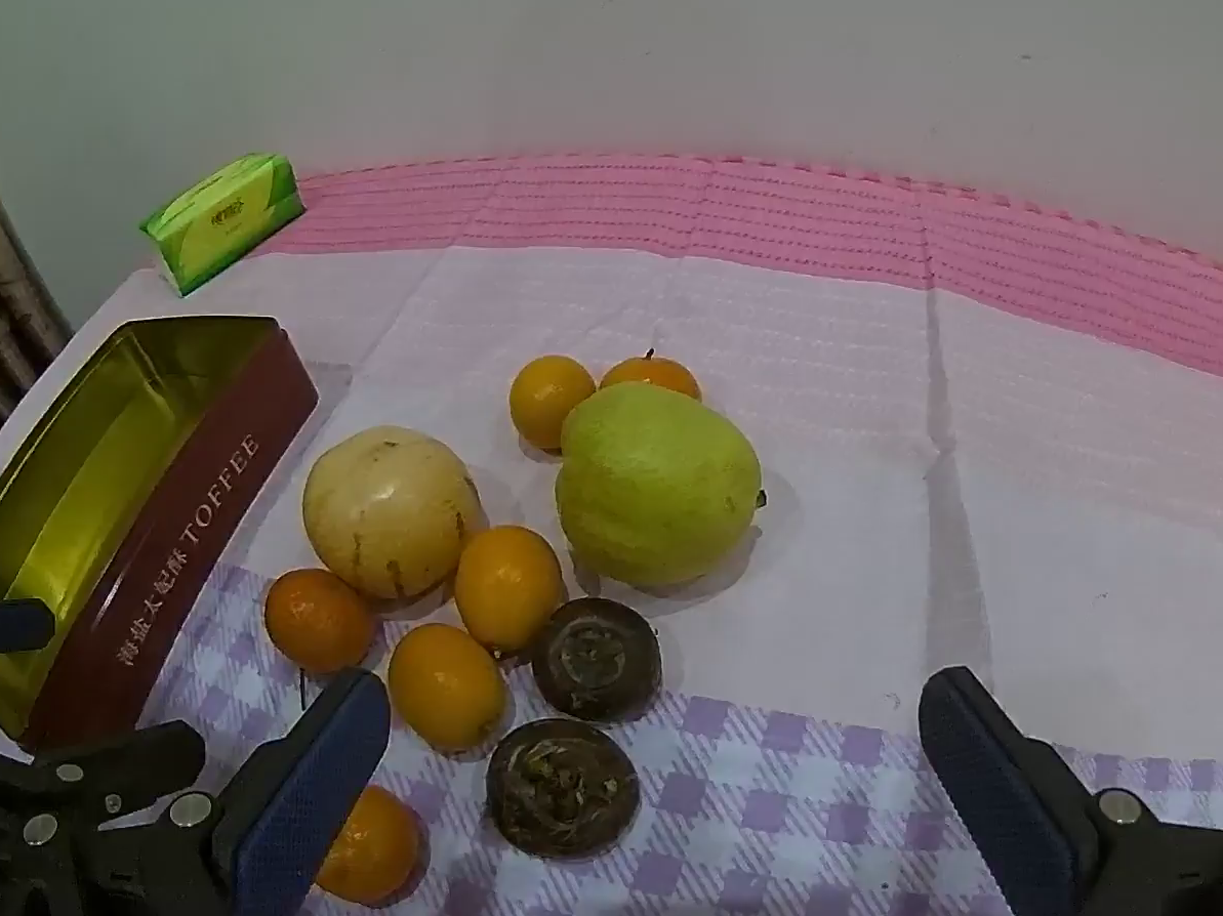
To place a cup beside the green pear-like fruit at (660, 476) on the side away from the green tissue pack, should it go left or right of the green pear-like fruit at (660, 476) in the image? -> right
When handing tools across in bottom-to-top image order, which of the green tissue pack or the pale yellow round fruit at (393, 509) passes over first? -> the pale yellow round fruit
Would `dist(the green tissue pack) > dist(the dark brown round fruit at (598, 666))` evaluate to true, with dist measured from the camera? -> yes
Were this image turned on its side clockwise, would the green pear-like fruit at (660, 476) be shown below or above the green tissue pack? -> below
Suppose the dark brown round fruit at (598, 666) leans over sideways onto the pale yellow round fruit at (393, 509). Which side of the dark brown round fruit at (598, 666) should be propped, right or left, camera's view? -> left
Which direction, left or right, is a sideways-moving arm going if it passes over the dark brown round fruit at (598, 666) before the pale yellow round fruit at (393, 509)? -> left
